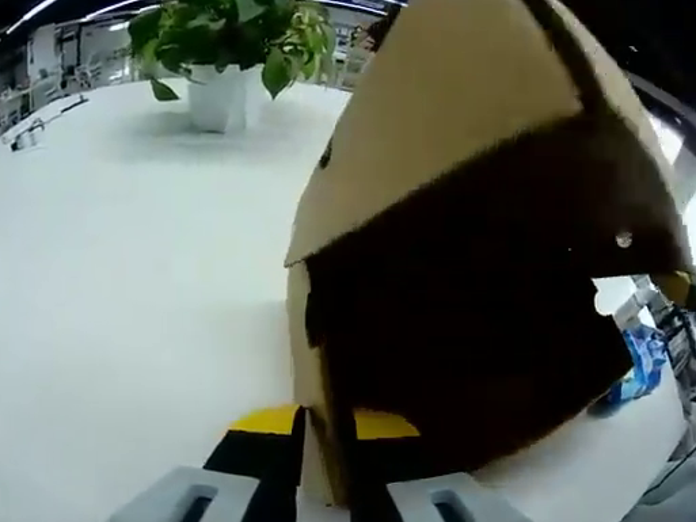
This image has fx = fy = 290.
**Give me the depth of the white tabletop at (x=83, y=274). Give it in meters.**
0.182 meters.

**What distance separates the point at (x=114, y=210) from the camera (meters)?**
0.247 meters.

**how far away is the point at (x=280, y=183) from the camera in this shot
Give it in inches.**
13.7 inches.

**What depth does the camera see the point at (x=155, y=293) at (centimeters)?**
19.6 centimeters.

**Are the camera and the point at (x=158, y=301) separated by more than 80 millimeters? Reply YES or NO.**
YES.

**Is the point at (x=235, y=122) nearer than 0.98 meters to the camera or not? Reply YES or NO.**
YES.

